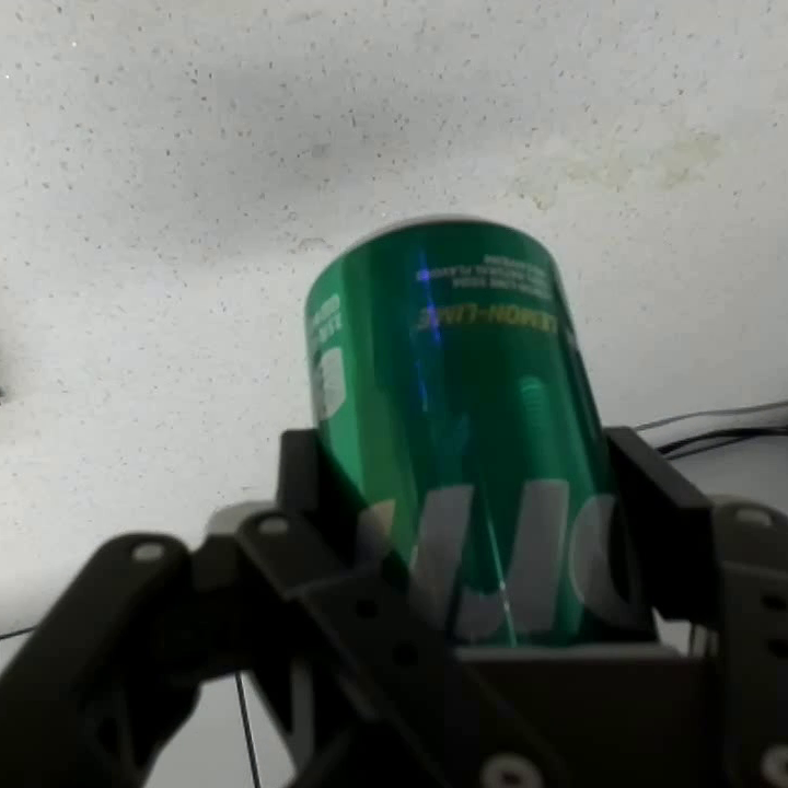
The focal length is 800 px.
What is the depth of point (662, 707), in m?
0.09
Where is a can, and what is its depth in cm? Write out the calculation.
Pixel: (458, 372)
Edge pixels: (340, 477), (594, 406)
Size in pixels = √((594 − 340)² + (477 − 406)²) = 264 px
Physical size ≈ 4.8 cm
Distance = focal length × physical size / size in pixels = 800 × 4.8 / 264 = 14.5 cm
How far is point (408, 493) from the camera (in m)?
0.13
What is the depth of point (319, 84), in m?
0.41
